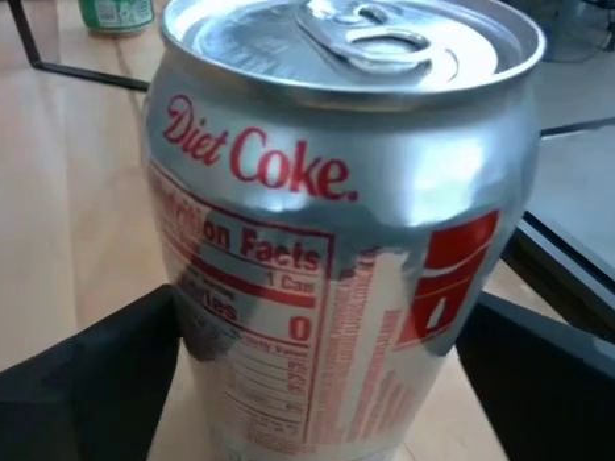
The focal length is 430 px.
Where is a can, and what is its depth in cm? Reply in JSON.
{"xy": [339, 146], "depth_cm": 5.1}
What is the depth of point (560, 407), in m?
0.070
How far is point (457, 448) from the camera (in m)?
0.133
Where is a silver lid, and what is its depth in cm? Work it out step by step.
Position in the image: (331, 45)
Edges: (171, 46), (543, 46)
Size in the image = 543 − 171 = 372 px
Physical size ≈ 5.0 cm
Distance from the camera = focal length × physical size / size in the image = 430 × 5.0 / 372 = 5.8 cm
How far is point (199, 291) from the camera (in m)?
0.069
